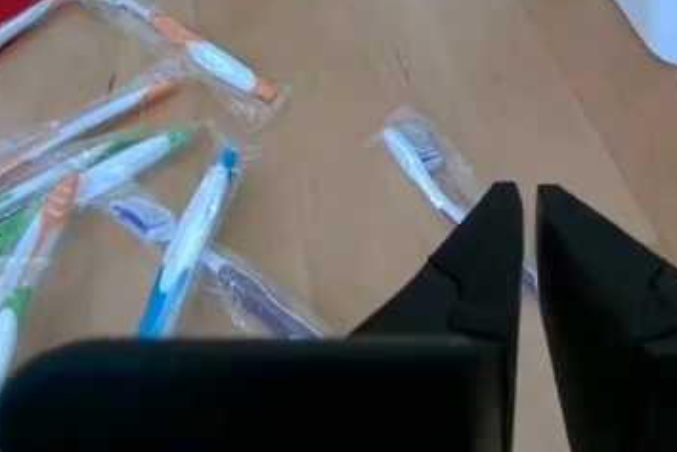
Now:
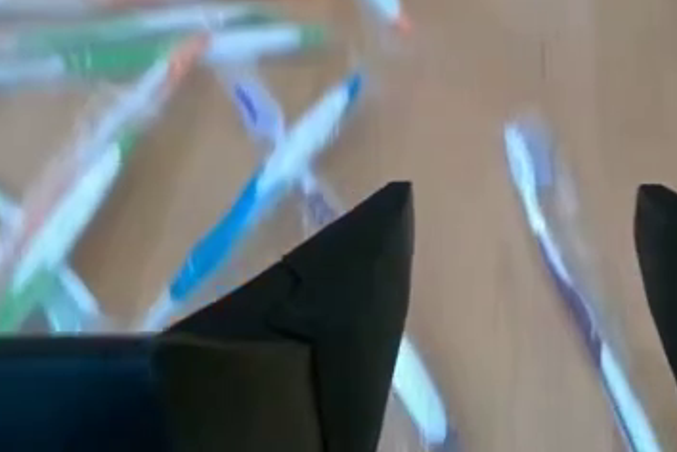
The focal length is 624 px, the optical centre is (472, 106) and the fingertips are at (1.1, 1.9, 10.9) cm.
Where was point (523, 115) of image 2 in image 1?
[394, 115]
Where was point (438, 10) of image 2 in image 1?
[293, 63]
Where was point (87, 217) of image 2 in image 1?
out of view
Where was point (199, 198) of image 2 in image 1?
[113, 323]
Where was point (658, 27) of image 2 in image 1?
out of view
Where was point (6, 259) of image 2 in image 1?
out of view
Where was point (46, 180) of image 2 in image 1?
out of view
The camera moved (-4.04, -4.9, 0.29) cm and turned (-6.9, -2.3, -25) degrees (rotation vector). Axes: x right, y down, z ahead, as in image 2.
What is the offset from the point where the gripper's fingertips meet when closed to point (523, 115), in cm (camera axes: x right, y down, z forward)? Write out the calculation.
In image 1: (394, 115)
Lens distortion: small
With the camera's turn undone = (394, 115) rotated by (6.9, 2.3, 25) degrees = (438, 13)
Parallax in y = 13 - 115 = -102 px
Pixels from centre = 13 - 106 = -93 px
Depth = (focal length × move down - pixels from centre × move ahead) / parallax = (624 × (-4.9) - (-93) × 0.29) / (-102) = (-3057.6 - (-26.97)) / (-102) = -3030.63 / (-102) = 29.7 cm
Right of the camera = (x - centre x) × depth / focal length = (523 - 472) × 29.7 / 624 = 2.4 cm
Down from the camera = (y - centre y) × depth / focal length = (115 - 106) × 29.7 / 624 = 0.4 cm
From the fingertips = (right, down, depth) - fingertips = (2.4, 0.4, 29.7) - (1.1, 1.9, 10.9) = (1.3, -1.5, 18.8) cm
Would the fingertips close on that exact spot? no
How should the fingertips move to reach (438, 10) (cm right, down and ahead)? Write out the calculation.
In image 1: (293, 63)
Lens distortion: small
With the camera's turn undone = (293, 63) rotated by (6.9, 2.3, 25) degrees = (367, -78)
Parallax in y = -78 - 10 = -88 px
Pixels from centre = -78 - 106 = -184 px
Depth = (focal length × move down - pixels from centre × move ahead) / parallax = (624 × (-4.9) - (-184) × 0.29) / (-88) = (-3057.6 - (-53.36)) / (-88) = -3004.24 / (-88) = 34.1 cm
Right of the camera = (x - centre x) × depth / focal length = (438 - 472) × 34.1 / 624 = -1.9 cm
Down from the camera = (y - centre y) × depth / focal length = (10 - 106) × 34.1 / 624 = -5.2 cm
From the fingertips = (right, down, depth) - fingertips = (-1.9, -5.2, 34.1) - (1.1, 1.9, 10.9) = (-3.0, -7.1, 23.2) cm
Would the fingertips close on that exact spot? no
